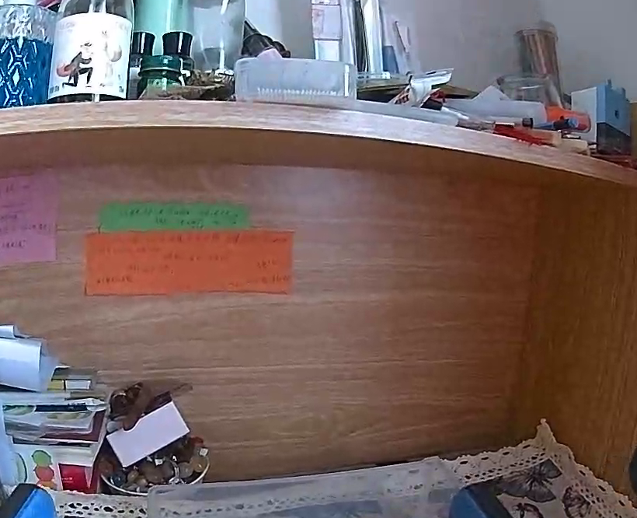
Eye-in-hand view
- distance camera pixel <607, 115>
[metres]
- Approximately 0.398 m.
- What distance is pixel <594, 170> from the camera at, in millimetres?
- The camera is 323 mm from pixel <594, 170>.
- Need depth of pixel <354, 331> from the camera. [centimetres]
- Its depth is about 51.4 cm.
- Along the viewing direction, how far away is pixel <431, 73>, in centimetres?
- Maybe 26.0 cm.
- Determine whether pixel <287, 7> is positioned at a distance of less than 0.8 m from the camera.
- yes
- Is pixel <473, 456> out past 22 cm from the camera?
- yes
